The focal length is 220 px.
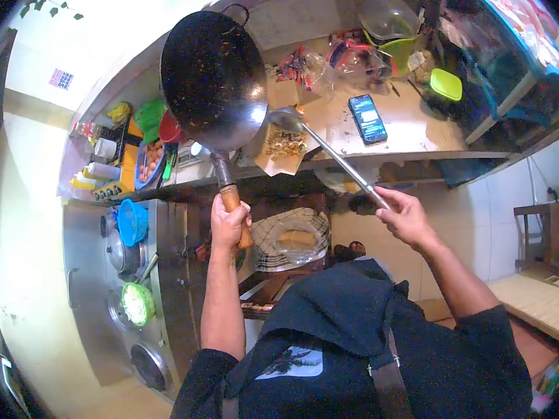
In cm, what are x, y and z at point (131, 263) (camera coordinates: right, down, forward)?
(-80.9, 29.3, 95.0)

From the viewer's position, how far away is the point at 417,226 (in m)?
0.305

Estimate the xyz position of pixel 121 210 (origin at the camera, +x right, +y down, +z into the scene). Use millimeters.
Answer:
(-804, 5, 883)

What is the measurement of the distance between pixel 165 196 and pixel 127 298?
58.6 cm

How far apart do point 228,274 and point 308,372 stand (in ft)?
0.879

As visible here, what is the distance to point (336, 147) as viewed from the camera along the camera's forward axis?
62.0 centimetres

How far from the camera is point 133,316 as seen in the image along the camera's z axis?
82.2cm

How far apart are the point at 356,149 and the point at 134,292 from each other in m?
1.152

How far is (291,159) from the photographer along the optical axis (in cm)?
63.9

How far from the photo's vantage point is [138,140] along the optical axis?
0.847 m

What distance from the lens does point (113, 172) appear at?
83.3 centimetres

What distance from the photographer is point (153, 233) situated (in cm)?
92.1

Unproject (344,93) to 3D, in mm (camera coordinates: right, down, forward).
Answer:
(215, -390, 624)

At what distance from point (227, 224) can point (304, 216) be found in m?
0.619

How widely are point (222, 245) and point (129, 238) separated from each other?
0.837 m

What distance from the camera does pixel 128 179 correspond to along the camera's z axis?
887 millimetres

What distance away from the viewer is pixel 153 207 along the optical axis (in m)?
0.919

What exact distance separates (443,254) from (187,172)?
2.913ft
